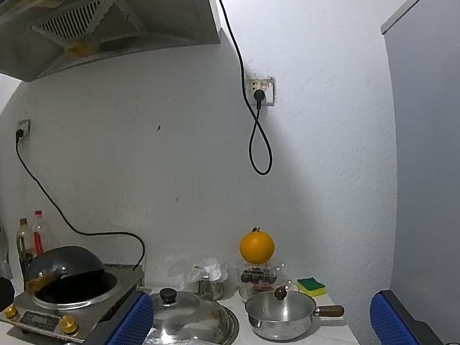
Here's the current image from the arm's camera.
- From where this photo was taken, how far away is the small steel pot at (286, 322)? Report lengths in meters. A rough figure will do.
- ~0.55 m.
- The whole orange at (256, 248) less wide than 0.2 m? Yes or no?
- Yes.
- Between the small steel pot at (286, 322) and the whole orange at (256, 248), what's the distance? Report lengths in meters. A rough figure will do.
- ~0.23 m.
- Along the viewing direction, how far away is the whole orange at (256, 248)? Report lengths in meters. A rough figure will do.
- ~0.72 m.
